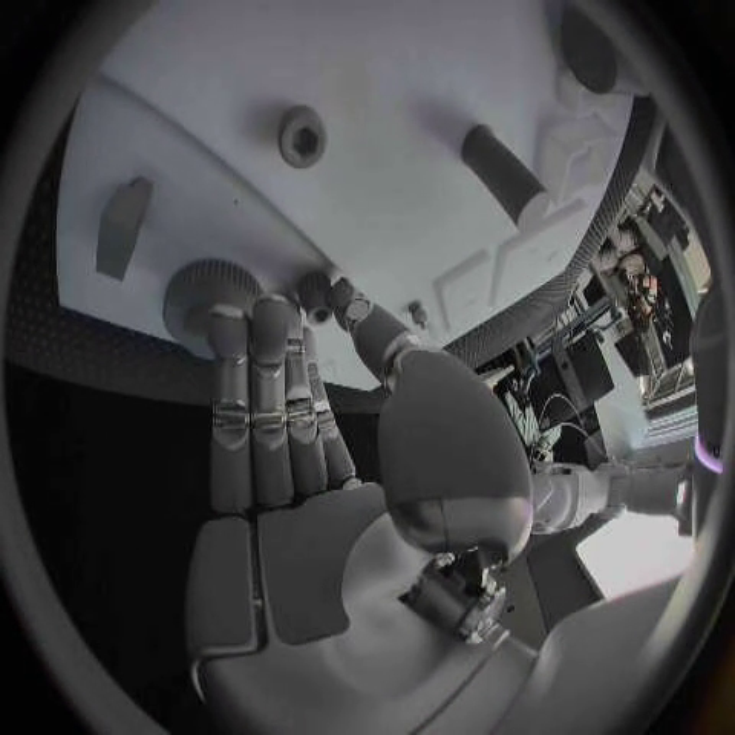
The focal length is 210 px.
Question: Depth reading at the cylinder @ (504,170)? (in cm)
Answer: Approximately 5.0 centimeters.

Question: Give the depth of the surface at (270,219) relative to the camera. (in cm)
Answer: Depth: 7.9 centimeters.

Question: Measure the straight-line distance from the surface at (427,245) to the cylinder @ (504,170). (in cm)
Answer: I'd say 6.9 centimeters.

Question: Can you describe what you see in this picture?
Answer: A grey robotic hand reaches toward a pale surface holding several grey parts, with a cluttered room visible at the right.

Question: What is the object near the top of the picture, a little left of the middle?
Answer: a round grey piece with a hexagonal hole

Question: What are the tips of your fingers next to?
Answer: a round, ridged grey gear-like part

